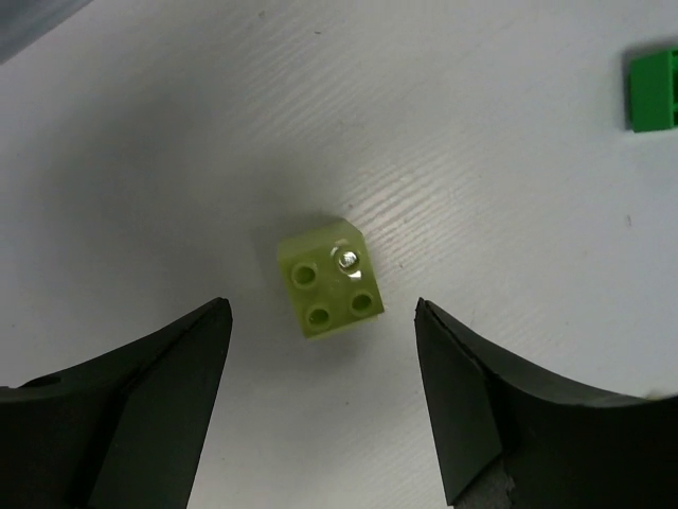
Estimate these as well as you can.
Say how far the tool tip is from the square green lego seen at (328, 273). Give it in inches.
About 0.5in.
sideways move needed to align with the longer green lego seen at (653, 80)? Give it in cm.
Right 13.7cm.
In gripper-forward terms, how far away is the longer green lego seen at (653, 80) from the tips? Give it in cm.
About 8.7cm.
